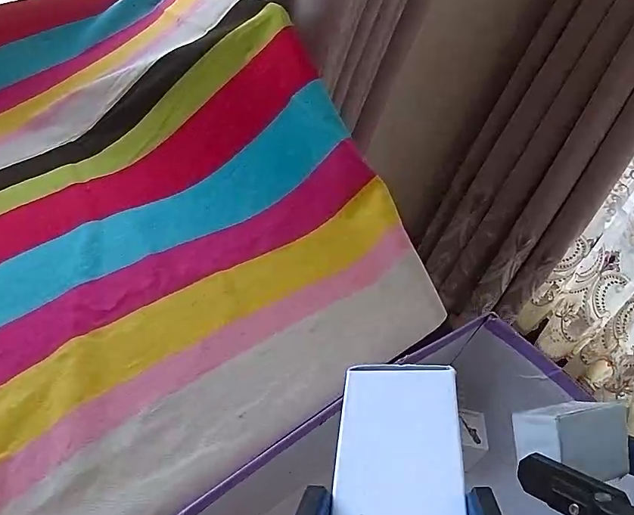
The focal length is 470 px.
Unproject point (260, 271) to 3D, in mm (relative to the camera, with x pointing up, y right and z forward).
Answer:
(-9, -40, 332)

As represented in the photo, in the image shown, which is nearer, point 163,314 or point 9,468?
point 9,468

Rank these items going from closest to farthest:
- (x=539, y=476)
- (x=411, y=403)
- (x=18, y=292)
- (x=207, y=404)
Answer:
(x=411, y=403), (x=539, y=476), (x=207, y=404), (x=18, y=292)

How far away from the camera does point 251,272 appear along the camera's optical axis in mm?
330

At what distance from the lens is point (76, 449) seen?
0.652ft

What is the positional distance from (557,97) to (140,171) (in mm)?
713

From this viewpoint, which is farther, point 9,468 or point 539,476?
point 9,468

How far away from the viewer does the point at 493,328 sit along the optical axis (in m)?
0.34

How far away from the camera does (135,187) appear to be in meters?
0.38

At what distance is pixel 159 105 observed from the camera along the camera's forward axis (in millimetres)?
423

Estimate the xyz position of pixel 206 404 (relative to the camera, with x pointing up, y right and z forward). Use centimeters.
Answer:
(-7.6, -6.2, 23.9)

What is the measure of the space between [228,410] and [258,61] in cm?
31.2

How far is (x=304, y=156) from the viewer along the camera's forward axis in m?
0.39

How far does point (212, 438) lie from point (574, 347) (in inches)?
40.39

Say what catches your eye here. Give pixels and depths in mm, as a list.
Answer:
- purple box (268,460): 224 mm
- tall white box (397,482): 107 mm
- grey box (571,441): 156 mm
- striped cloth (102,233): 327 mm

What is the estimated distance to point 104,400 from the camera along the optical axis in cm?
22.5

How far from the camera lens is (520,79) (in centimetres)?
81.0

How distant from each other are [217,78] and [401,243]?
23.4 cm
